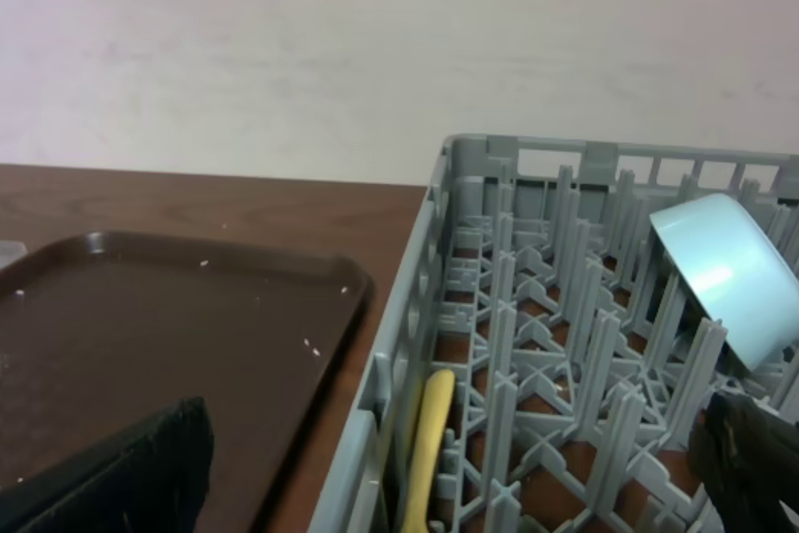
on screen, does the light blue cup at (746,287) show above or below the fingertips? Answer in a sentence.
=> The light blue cup at (746,287) appears above the fingertips in the camera image.
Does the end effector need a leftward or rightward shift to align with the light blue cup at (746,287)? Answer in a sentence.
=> Horizontally, the light blue cup at (746,287) is offset from the gripper to the right.
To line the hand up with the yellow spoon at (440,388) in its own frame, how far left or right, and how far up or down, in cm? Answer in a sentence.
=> To center the yellow spoon at (440,388) on the tool axis, the gripper moves 0.5 cm left and 12.1 cm down.
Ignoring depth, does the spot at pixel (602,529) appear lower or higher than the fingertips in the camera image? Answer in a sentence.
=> In the camera image, the spot at pixel (602,529) appears lower than the fingertips.
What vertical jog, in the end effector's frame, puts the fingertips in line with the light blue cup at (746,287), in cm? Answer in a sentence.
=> The up/down offset of the light blue cup at (746,287) from the tool axis, in the gripper's frame, is 6.0 cm down.
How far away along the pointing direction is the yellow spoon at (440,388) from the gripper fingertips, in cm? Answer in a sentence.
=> The approach depth from the fingertips to the yellow spoon at (440,388) is about 16.2 cm.
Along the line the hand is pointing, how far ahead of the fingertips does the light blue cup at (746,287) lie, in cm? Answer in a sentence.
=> The axial distance from the jaws to the light blue cup at (746,287) is 17.4 cm.
